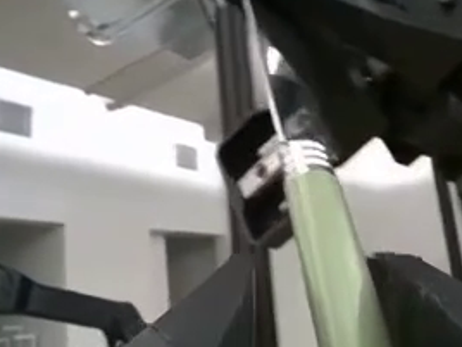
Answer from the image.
### The green handle at (x=335, y=311) and the spot at (x=200, y=161): distance (m)? Roughly is fine.
4.8

### Give me the depth of the green handle at (x=335, y=311). Measure in m. Roughly is fine.
0.1

### Please tell me the depth of the spot at (x=388, y=311) as seen from the camera. Measure in m. Roughly is fine.
0.1

### What's the 3D distance the spot at (x=49, y=78) to the spot at (x=180, y=185) (m)? Roughly is fine.
1.3

